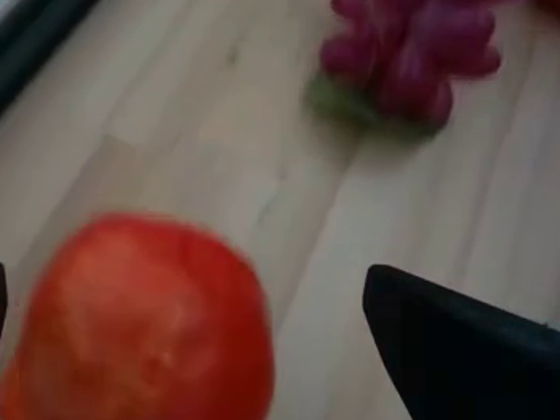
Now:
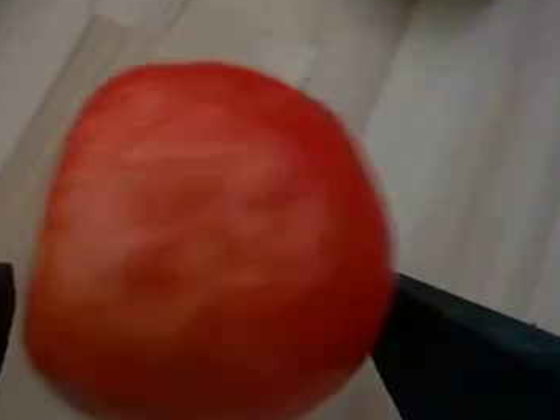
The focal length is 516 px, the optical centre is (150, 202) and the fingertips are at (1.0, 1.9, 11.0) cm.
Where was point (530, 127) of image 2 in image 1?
[436, 254]
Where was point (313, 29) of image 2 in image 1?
[277, 164]
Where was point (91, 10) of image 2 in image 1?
[103, 131]
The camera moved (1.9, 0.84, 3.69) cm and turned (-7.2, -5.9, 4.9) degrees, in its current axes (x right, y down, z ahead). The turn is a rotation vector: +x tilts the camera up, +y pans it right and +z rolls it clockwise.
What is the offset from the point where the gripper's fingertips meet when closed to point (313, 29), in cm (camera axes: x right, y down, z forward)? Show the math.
Same point in image 1: (277, 164)
Lens distortion: small
With the camera's turn undone = (277, 164) rotated by (7.2, 5.9, -4.9) degrees = (331, 82)
Disparity in y = 82 - 29 = 53 px
Pixels from centre = 82 - 202 = -120 px
Depth = (focal length * move down - pixels from centre * move ahead) / disparity = (516 * 0.84 - (-120) * 3.69) / 53 = (433.44 - (-442.8)) / 53 = 876.24 / 53 = 16.5 cm
Right of the camera = (x - centre x) * depth / focal length = (313 - 150) * 16.5 / 516 = 5.2 cm
Down from the camera = (y - centre y) * depth / focal length = (29 - 202) * 16.5 / 516 = -5.5 cm
From the fingertips = (right, down, depth) - fingertips = (5.2, -5.5, 16.5) - (1.0, 1.9, 11.0) = (4.2, -7.4, 5.5) cm
If I closed now, would that point be between the fingertips? no
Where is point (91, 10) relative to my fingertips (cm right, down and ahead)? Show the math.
Same point in image 1: (103, 131)
Lens distortion: small
With the camera's turn undone = (103, 131) rotated by (7.2, 5.9, -4.9) degrees = (147, 66)
Disparity in x = 147 - 91 = 56 px
Pixels from centre = 147 - 150 = -3 px
Depth = (focal length * move right - pixels from centre * move ahead) / disparity = (516 * 1.9 - (-3) * 3.69) / 56 = (980.4 - (-11.07)) / 56 = 991.47 / 56 = 17.7 cm
Right of the camera = (x - centre x) * depth / focal length = (91 - 150) * 17.7 / 516 = -2.0 cm
Down from the camera = (y - centre y) * depth / focal length = (10 - 202) * 17.7 / 516 = -6.6 cm
From the fingertips = (right, down, depth) - fingertips = (-2.0, -6.6, 17.7) - (1.0, 1.9, 11.0) = (-3.0, -8.5, 6.7) cm
If I closed now, would that point be between the fingertips? no
